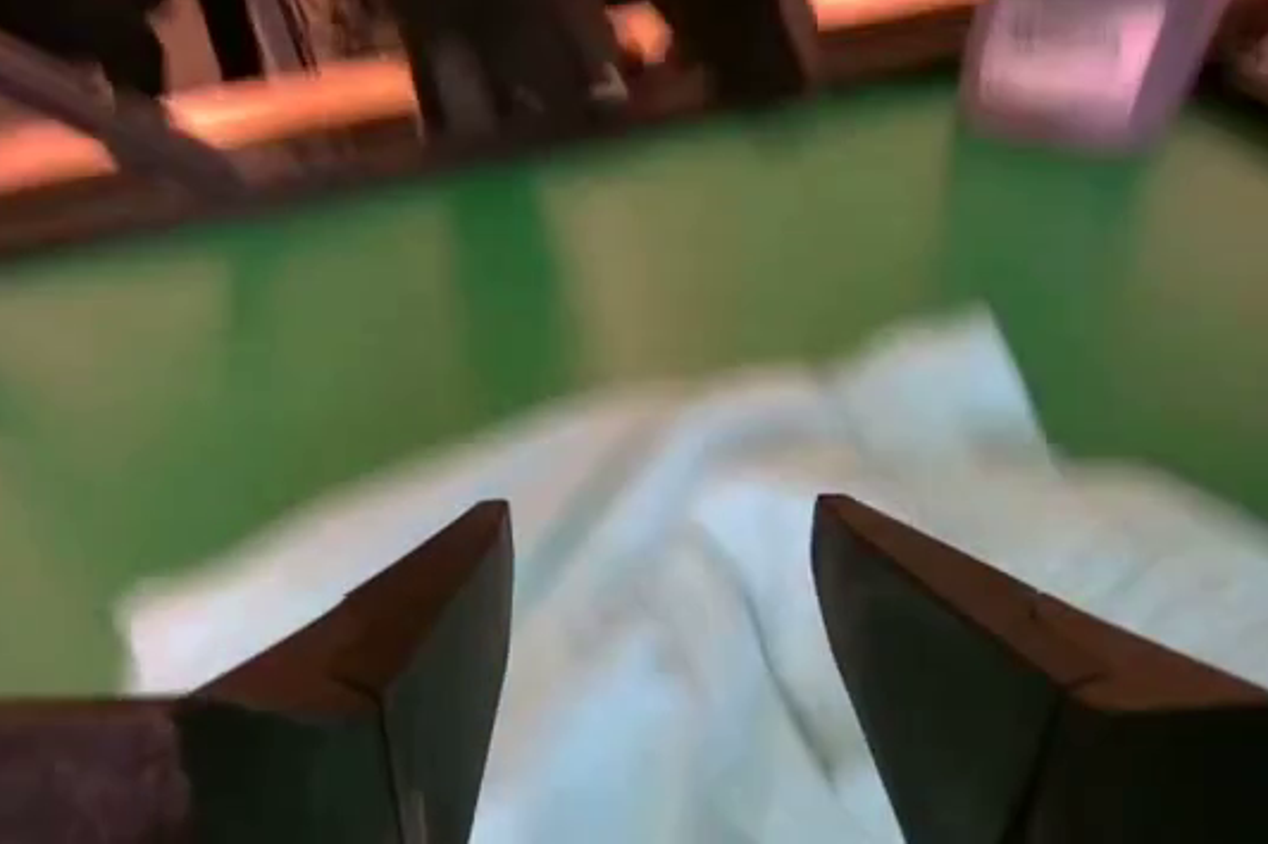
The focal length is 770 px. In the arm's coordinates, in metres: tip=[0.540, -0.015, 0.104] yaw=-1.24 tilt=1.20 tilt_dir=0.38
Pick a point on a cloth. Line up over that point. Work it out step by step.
Cloth: at (675, 735)
Where the gripper would land: below the image
Gap right in the image ≈ -0.001 m
Gap up in the image ≈ 0.024 m
Image right, in the arm's axes = (cos(yaw), sin(yaw)) = (cos(-1.24), sin(-1.24)) = (0.325, -0.946)
Image up, in the arm's axes = (-sin(yaw), cos(yaw)) = (0.946, 0.325)
Move = gap right × image right + gap up × image up = -0.001 × (0.325, -0.946) + 0.024 × (0.946, 0.325) = (0.022, 0.009) m
Goal = tip + move = (0.540, -0.015) + (0.022, 0.009) = (0.562, -0.006) m
Distance to move = √(0.022² + 0.009²) = 0.024 m
Lined up to begin with (within 0.02 m)? 0.024 ≥ 0.02, so no
